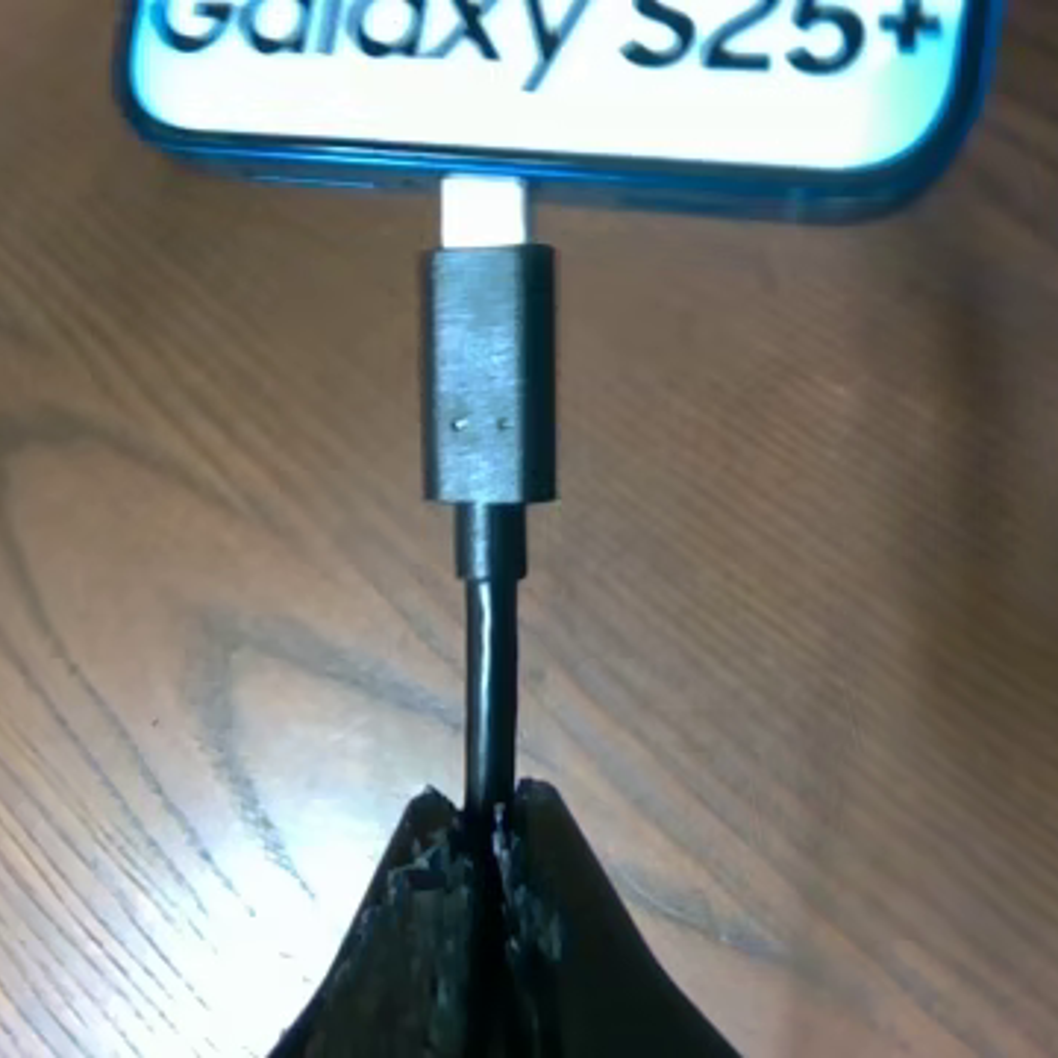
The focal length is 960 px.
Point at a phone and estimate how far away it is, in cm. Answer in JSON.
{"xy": [771, 107], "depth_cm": 7.3}
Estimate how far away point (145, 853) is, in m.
0.274
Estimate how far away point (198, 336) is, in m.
0.307
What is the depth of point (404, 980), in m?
0.062
